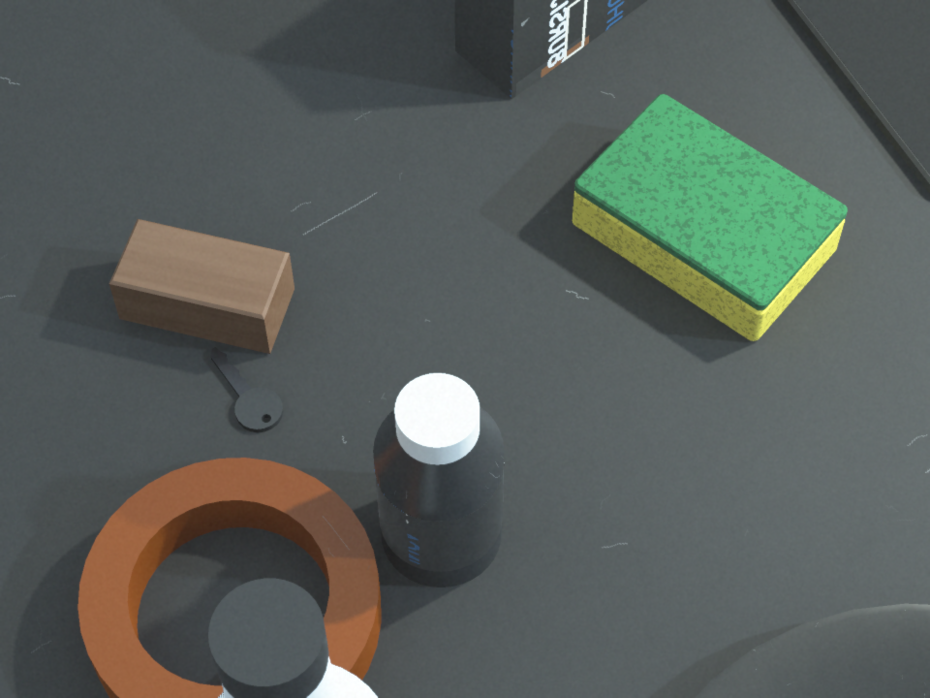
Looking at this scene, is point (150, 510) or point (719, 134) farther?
point (719, 134)

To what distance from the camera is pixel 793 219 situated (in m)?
0.811

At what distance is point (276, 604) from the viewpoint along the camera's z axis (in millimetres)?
506

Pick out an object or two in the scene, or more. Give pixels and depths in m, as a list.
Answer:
- bottle (439, 483): 0.695 m
- block (202, 286): 0.796 m

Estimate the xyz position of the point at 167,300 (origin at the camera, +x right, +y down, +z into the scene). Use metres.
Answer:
(-0.122, -0.020, 0.797)

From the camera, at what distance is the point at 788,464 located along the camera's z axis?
2.579 feet

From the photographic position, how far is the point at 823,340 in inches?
32.14

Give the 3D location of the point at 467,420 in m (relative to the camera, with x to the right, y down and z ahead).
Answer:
(0.001, 0.025, 0.684)

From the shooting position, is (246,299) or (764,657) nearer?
(764,657)

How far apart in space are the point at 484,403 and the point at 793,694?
0.572 ft

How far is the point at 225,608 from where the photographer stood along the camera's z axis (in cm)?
50.5

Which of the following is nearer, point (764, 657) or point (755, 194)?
point (764, 657)

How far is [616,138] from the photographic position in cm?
83.4

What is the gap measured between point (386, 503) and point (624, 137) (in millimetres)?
211

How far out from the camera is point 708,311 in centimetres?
82.0

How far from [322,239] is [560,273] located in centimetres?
10.4

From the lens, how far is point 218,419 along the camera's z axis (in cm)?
79.8

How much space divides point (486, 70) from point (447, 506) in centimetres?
26.0
